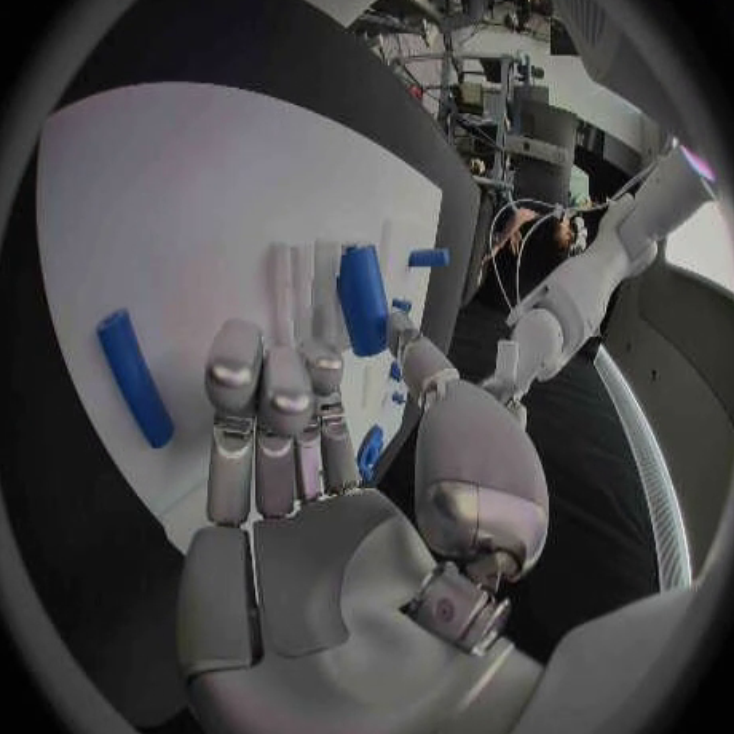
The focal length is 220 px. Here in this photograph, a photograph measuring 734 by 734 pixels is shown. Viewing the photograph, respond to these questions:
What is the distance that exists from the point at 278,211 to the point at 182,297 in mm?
61

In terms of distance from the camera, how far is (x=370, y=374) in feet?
0.829

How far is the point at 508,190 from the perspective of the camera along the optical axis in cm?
83.1

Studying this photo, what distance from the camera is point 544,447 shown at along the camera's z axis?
108.7cm

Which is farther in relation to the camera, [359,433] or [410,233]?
[359,433]

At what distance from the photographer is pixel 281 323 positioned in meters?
0.126

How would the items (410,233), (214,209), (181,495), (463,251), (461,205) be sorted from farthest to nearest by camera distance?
(463,251) > (461,205) > (410,233) > (181,495) > (214,209)

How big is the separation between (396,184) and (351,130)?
0.070 metres

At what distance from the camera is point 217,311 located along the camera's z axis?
91 millimetres

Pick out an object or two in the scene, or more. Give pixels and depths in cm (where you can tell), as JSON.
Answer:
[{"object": "blue bar", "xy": [136, 377]}, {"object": "block", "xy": [366, 297], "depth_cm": 13.4}]

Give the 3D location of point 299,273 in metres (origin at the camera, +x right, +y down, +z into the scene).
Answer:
(-0.041, -0.046, 0.123)

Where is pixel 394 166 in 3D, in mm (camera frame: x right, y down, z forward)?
(27, -147, 164)

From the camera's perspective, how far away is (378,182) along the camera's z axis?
0.507 ft

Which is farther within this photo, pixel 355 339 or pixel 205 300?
pixel 355 339

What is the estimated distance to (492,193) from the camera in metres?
1.006

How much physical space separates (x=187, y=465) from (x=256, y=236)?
11.3cm

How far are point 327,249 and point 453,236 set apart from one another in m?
0.348

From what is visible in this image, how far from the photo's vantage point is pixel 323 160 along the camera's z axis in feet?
0.356
